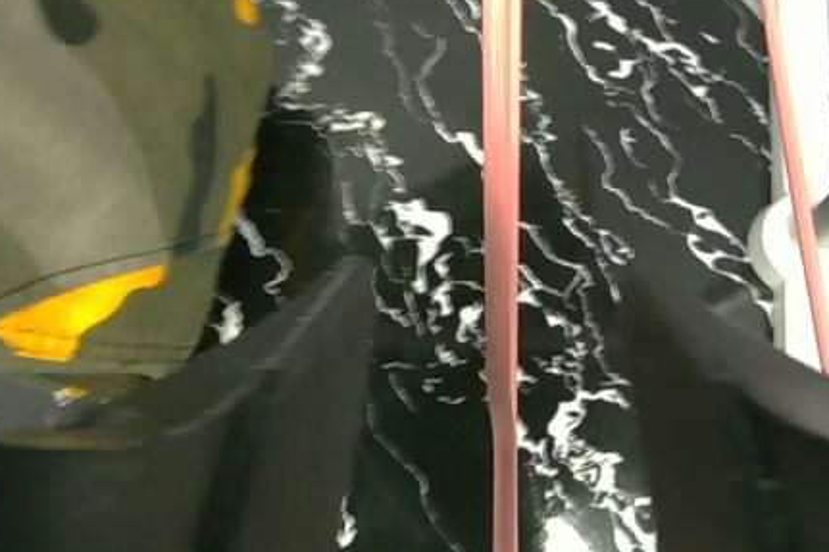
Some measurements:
[INFO] the camouflage trousers at (75, 49) sideways distance from gripper: 163 mm to the left
[INFO] the camouflage trousers at (75, 49) depth along approach from the gripper tips: 144 mm
